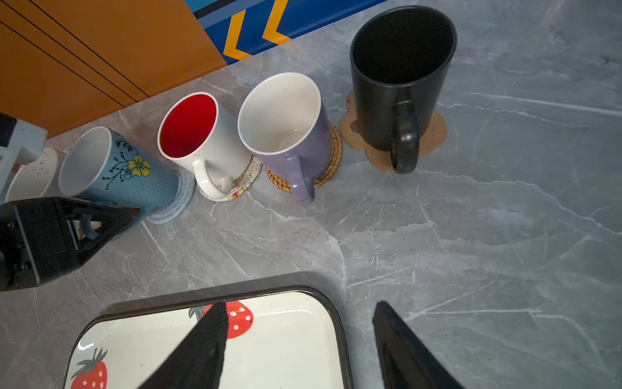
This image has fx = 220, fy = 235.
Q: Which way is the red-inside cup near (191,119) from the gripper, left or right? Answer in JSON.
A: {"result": "left"}
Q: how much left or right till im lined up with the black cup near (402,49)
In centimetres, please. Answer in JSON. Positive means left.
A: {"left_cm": -10}
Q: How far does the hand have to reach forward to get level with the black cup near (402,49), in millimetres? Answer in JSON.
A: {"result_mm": 186}
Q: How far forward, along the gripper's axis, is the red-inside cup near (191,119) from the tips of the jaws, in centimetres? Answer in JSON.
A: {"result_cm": 23}
